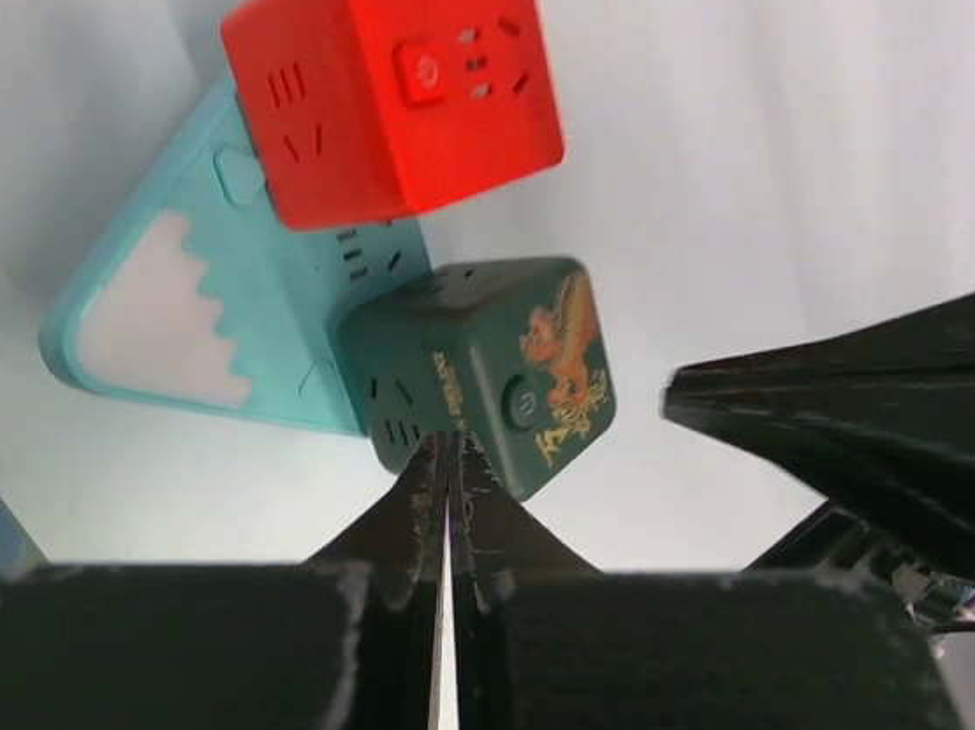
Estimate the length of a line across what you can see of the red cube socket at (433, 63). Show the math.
Physical size ≈ 8.1 cm
Opposite edges: (244, 107), (542, 39)
Apparent size = √((542 - 244)² + (107 - 39)²) = 306 px
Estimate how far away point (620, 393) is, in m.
0.33
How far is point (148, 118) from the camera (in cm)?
21.3
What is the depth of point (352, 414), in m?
0.22
